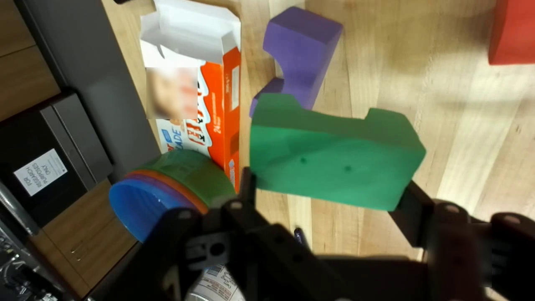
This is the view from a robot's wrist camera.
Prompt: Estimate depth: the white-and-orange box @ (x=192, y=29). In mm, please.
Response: 251 mm

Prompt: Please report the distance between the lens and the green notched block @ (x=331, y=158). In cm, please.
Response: 13.5 cm

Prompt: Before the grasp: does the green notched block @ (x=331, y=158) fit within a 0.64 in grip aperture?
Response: no

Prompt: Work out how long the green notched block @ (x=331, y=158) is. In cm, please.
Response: 7.3 cm

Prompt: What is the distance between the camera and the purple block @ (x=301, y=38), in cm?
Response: 17.4 cm

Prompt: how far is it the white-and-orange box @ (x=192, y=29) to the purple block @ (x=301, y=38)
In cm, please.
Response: 11.7 cm

